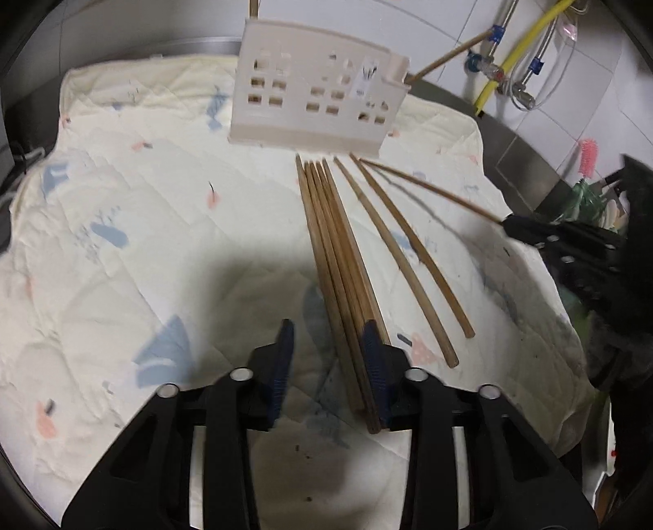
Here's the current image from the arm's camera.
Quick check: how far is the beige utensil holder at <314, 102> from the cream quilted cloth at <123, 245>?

223 mm

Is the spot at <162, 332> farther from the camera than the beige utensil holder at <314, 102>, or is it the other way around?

The beige utensil holder at <314, 102>

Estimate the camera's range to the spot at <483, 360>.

169 mm

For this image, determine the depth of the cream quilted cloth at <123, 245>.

140 mm

